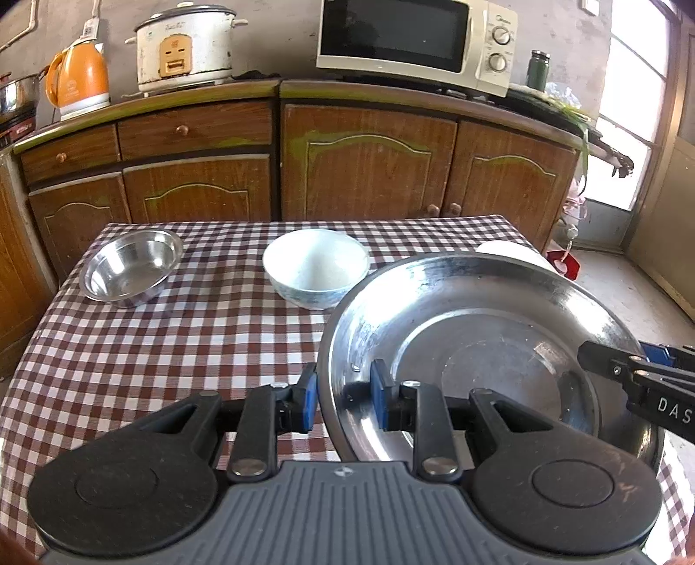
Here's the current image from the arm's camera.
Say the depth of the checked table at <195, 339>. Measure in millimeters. 360 mm
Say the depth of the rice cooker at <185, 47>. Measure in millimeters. 517 mm
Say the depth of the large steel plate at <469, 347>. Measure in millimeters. 187 mm
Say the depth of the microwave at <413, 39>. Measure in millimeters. 538 mm
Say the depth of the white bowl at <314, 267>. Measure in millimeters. 448 mm
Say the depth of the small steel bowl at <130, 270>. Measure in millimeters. 423 mm
